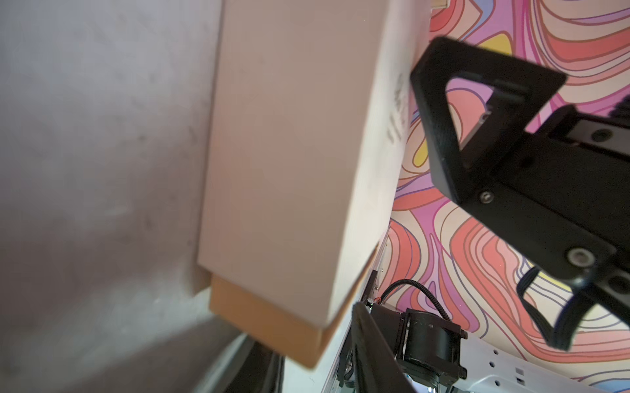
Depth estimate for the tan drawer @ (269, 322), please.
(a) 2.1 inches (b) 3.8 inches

a

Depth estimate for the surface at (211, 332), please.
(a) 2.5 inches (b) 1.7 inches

a

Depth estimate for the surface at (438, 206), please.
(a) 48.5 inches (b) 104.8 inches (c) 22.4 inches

c

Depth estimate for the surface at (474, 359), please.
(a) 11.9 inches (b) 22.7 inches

a

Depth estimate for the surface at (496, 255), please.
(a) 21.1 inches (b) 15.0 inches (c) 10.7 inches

a

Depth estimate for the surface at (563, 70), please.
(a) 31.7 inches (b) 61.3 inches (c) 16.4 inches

c

